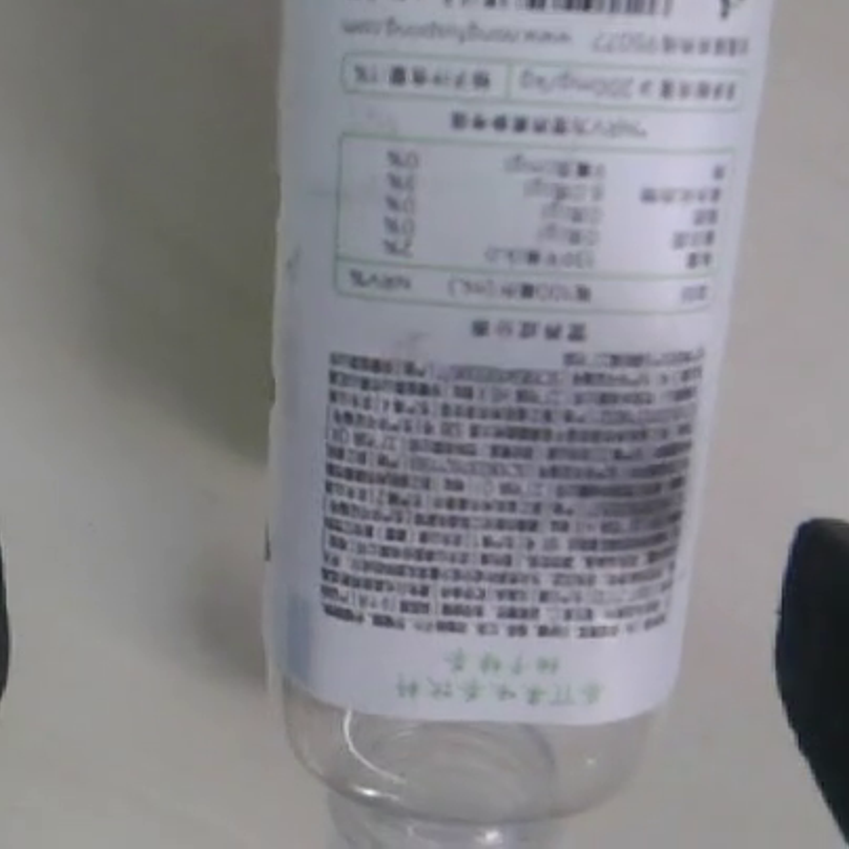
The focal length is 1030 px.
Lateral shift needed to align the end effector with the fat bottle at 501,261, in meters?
Right: 0.011 m.
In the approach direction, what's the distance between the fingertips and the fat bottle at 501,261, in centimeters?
1.2 cm.
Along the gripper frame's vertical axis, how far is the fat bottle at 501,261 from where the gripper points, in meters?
Up: 0.036 m.
